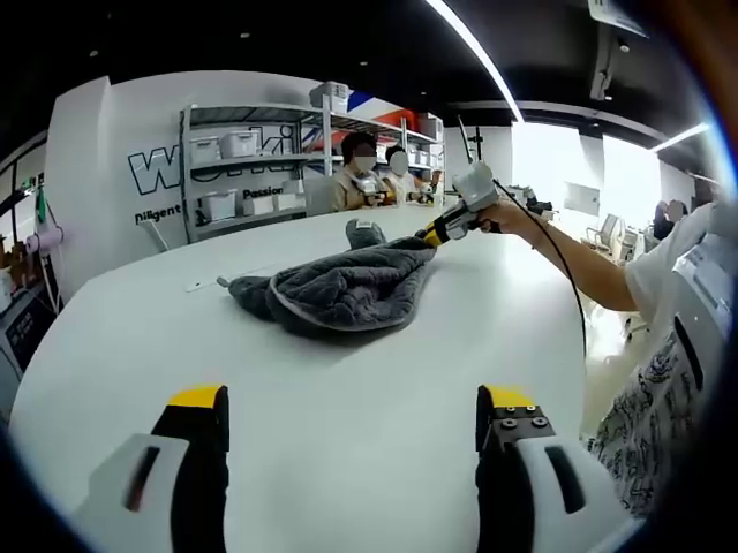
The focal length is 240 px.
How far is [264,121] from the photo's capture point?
99.45 inches

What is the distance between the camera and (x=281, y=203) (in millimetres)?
2505

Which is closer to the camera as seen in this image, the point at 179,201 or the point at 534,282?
the point at 534,282

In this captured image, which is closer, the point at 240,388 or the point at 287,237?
the point at 240,388

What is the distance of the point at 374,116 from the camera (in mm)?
3653

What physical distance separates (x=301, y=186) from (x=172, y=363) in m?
2.751

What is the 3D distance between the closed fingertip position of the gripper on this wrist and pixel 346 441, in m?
0.068

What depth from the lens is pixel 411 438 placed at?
0.143 m

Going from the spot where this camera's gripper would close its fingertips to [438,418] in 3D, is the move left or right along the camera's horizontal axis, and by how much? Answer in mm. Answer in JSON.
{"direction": "right", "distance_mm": 60}

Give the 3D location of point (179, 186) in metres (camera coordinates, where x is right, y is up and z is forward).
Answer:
(-2.094, 1.051, 2.041)

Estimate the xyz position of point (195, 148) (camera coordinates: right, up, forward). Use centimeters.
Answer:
(-157.7, 122.5, 164.0)

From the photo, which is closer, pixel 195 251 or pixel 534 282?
pixel 534 282

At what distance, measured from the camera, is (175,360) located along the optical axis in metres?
0.208

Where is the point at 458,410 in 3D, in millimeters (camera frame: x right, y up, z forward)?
(75, -104, 161)

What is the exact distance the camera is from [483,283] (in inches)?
15.15

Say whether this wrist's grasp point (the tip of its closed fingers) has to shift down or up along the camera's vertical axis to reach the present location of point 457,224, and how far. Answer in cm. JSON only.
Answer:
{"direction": "up", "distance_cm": 15.5}

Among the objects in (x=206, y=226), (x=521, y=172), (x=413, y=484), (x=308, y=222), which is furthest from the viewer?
(x=521, y=172)

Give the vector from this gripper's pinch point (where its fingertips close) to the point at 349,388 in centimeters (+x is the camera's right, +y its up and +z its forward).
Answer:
(-0.9, -4.4, 6.9)

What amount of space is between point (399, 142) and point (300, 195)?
224.6 centimetres

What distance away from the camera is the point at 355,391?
191 millimetres

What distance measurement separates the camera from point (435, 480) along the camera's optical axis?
0.108m

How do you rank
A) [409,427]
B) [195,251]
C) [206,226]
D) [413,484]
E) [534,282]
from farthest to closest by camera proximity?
[206,226], [195,251], [534,282], [409,427], [413,484]

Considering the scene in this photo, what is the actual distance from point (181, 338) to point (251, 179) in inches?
121.71

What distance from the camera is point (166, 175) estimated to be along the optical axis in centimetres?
189.0

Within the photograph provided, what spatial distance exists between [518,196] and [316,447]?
3704 mm

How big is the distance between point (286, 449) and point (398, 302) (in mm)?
210

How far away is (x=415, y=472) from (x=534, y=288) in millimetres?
377
